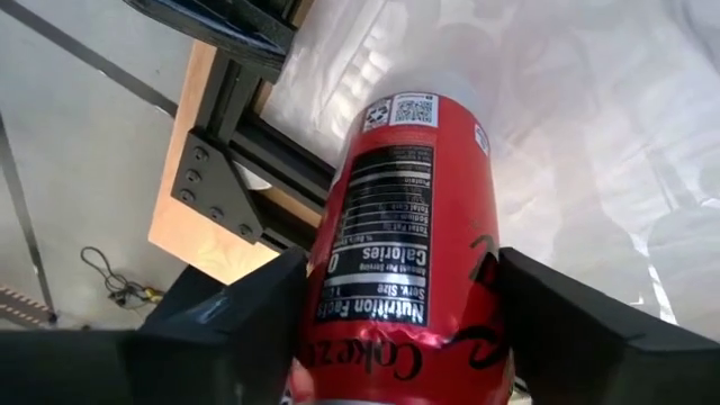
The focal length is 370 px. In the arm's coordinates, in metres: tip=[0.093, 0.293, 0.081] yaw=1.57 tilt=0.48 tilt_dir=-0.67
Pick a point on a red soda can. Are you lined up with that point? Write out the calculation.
Red soda can: pixel (411, 235)
Going straight down, the gripper lands at: (442, 130)
Error right in the image ≈ 0.003 m
Error up in the image ≈ 0.019 m (measured parallel to the ground, though from here the point appears below the landing spot)
Image right, in the arm's axes = (cos(yaw), sin(yaw)) = (cos(1.57), sin(1.57)) = (0.001, 1.000)
Image up, in the arm's axes = (-sin(yaw), cos(yaw)) = (-1.000, 0.001)
Move = error right × image right + error up × image up = 0.003 × (0.001, 1.000) + 0.019 × (-1.000, 0.001) = (-0.019, 0.003) m
Target = tip + move = (0.093, 0.293) + (-0.019, 0.003) = (0.074, 0.296) m
Length of the move = √((-0.019)² + 0.003²) = 0.019 m
Lined up (within 0.02 m)? 0.019 < 0.02, so yes
